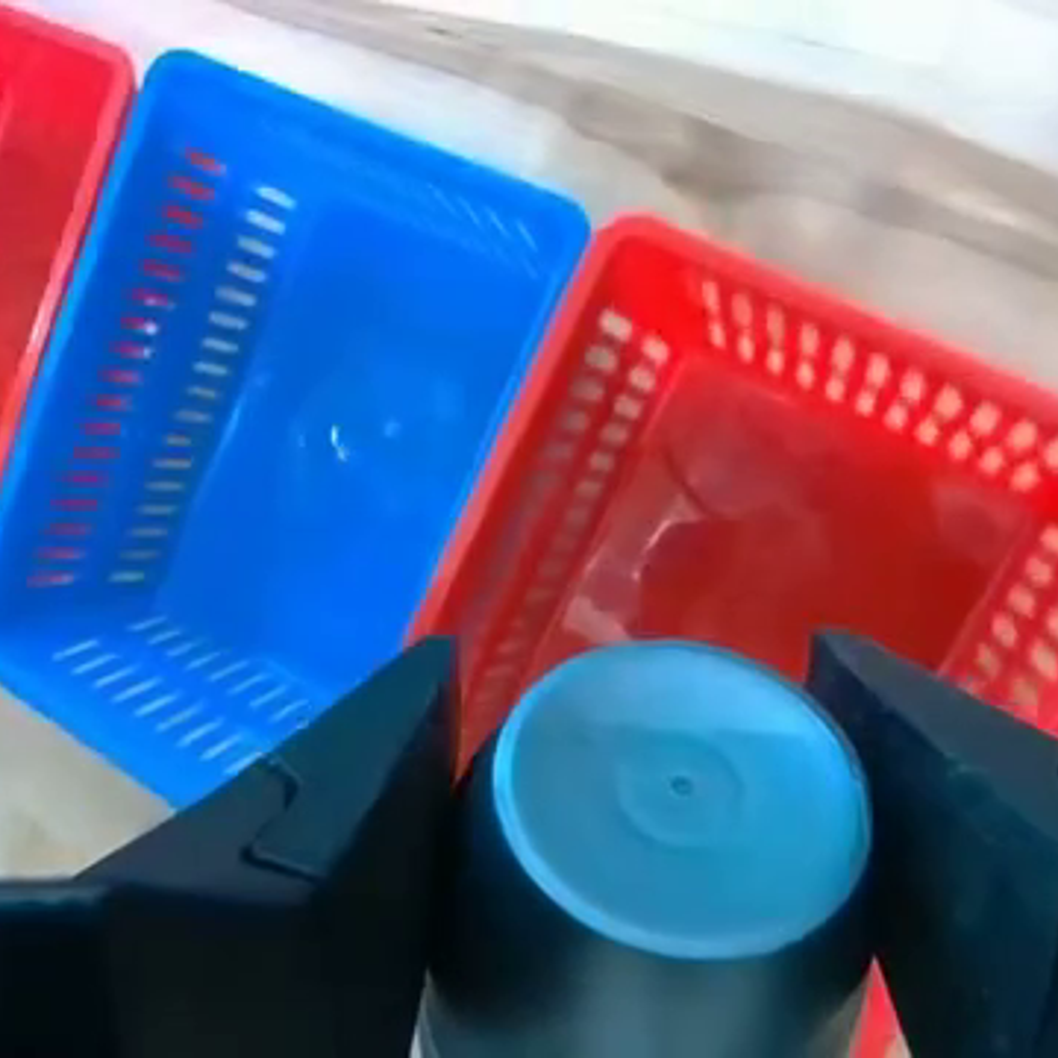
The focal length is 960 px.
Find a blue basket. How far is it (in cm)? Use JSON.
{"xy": [321, 268], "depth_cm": 25.9}
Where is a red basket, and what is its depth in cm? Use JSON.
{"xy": [774, 474], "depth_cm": 22.5}
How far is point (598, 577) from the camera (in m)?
0.24
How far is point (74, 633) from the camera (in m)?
0.25
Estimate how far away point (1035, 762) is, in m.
0.07
